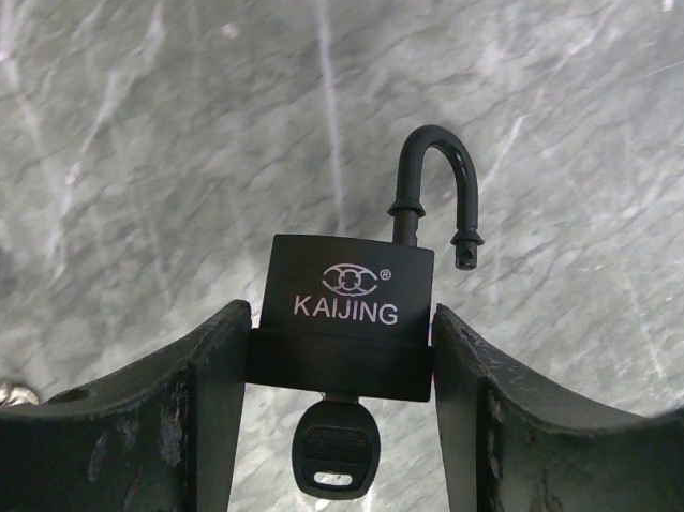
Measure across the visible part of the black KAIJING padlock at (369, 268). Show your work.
Actual size ~ 12.1 cm
Opposite edges: (296, 476), (418, 129)
Apparent size = sqrt((418 - 296)**2 + (476 - 129)**2) = 368 px
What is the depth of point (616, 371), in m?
0.265
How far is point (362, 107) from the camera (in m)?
0.185
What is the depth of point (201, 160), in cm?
17.6
